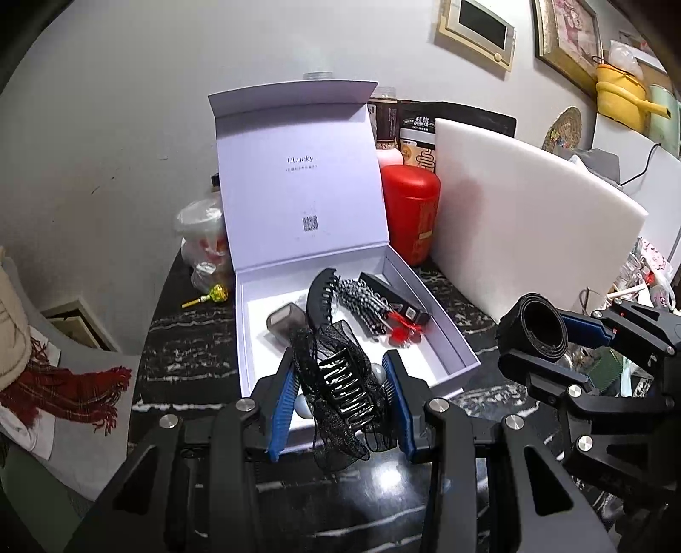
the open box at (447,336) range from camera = 27.5 centimetres
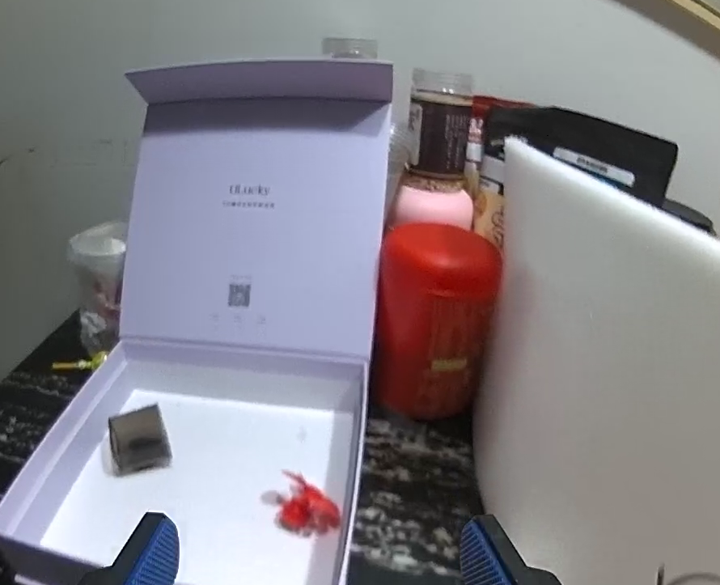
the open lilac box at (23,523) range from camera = 25.0 centimetres
